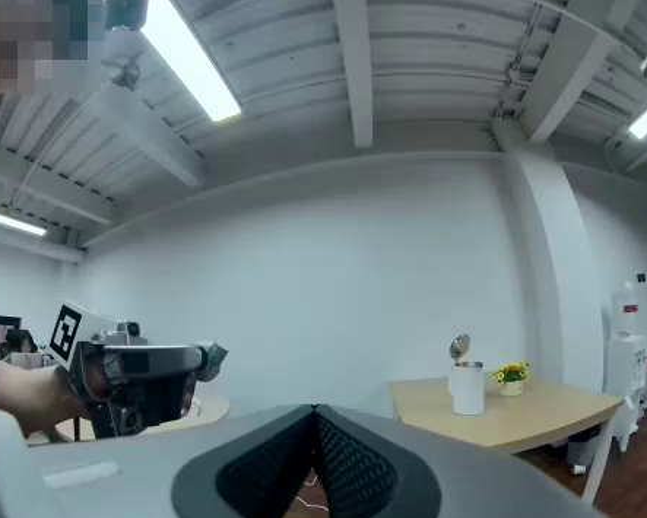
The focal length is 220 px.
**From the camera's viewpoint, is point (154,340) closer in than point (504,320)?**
No

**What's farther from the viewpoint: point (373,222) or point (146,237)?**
point (146,237)

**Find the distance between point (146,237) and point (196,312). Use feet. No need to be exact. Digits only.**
5

